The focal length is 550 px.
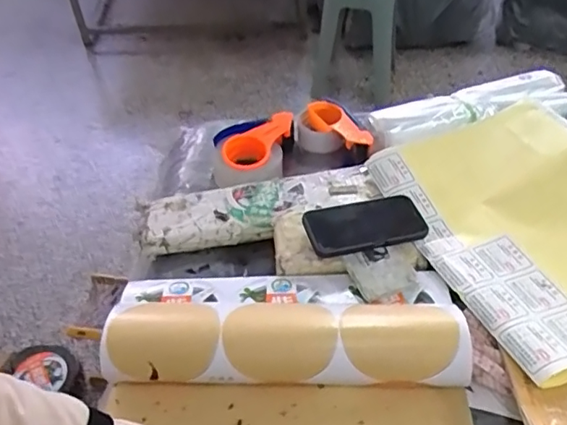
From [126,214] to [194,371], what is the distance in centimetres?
133.6

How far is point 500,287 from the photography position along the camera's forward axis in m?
0.69

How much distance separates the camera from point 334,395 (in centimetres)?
64.3

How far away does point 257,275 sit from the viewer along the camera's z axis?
2.519 feet

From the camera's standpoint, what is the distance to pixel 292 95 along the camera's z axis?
2.59 meters

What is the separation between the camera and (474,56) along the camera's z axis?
2535mm

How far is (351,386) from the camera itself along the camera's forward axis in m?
0.64

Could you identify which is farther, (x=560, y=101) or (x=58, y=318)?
(x=58, y=318)

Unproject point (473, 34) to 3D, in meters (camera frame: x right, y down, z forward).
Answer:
(0.900, -0.845, 2.625)

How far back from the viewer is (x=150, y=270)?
2.786 ft

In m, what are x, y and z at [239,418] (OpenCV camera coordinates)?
(-0.051, 0.240, 0.642)

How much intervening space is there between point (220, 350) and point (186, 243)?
0.726ft

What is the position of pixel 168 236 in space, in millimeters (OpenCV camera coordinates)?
(-173, 36, 826)

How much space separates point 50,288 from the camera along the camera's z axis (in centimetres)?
174.4

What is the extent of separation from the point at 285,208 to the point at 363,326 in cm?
25.3

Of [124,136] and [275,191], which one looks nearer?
[275,191]

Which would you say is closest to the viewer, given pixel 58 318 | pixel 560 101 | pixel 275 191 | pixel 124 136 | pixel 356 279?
pixel 356 279

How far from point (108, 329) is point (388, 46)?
6.136 feet

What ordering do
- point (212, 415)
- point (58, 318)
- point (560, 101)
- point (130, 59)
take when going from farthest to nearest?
1. point (130, 59)
2. point (58, 318)
3. point (560, 101)
4. point (212, 415)

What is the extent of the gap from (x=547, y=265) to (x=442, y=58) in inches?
78.75

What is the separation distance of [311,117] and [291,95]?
1647mm

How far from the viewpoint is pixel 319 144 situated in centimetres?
98.5

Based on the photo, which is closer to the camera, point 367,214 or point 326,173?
point 367,214
